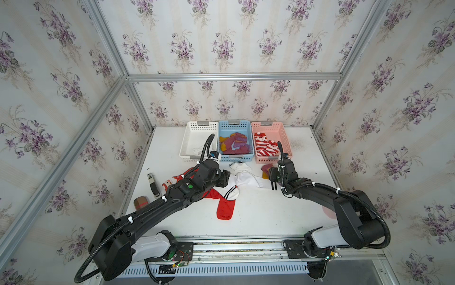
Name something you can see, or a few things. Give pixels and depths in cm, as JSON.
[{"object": "red white striped santa sock", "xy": [261, 138], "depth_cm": 113.0}, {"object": "aluminium rail front", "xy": [209, 251], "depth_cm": 74.9}, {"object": "small black tool", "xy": [150, 178], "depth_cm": 92.2}]
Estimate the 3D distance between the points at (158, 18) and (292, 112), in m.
0.922
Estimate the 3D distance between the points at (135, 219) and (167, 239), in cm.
25.3
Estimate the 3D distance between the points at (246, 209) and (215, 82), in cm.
72.4
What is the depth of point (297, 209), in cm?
86.3
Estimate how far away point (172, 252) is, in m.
0.650
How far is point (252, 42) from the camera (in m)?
0.868
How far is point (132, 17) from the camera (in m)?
0.764
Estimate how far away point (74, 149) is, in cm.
61.0
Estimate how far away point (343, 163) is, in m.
1.012
